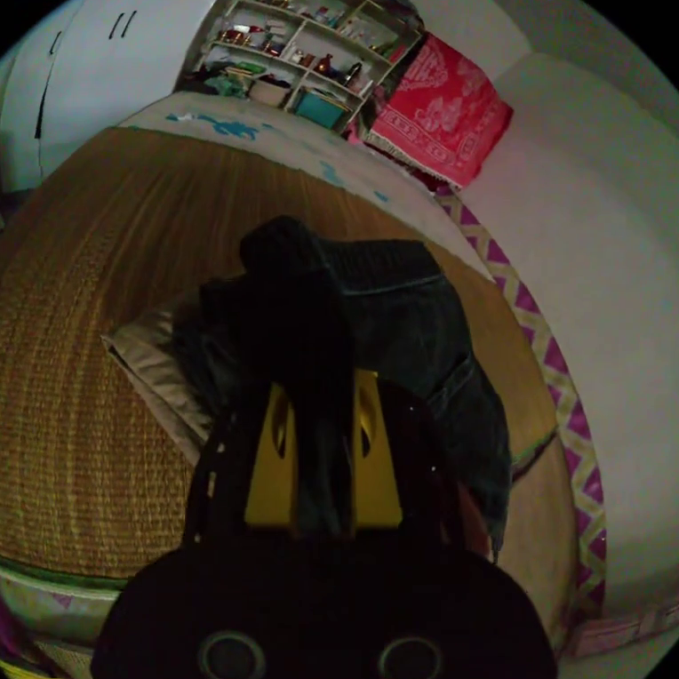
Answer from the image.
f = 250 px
the point at (100, 351) depth estimate = 163 mm
the point at (502, 186) depth estimate = 1445 mm
closer one (the point at (523, 419), the point at (180, 283)) = The point at (180, 283)
estimated depth of the point at (128, 319) = 185 mm
camera-nearest of the point at (124, 266) and the point at (448, 205) = The point at (124, 266)
the point at (124, 266) → the point at (128, 319) length = 75 mm
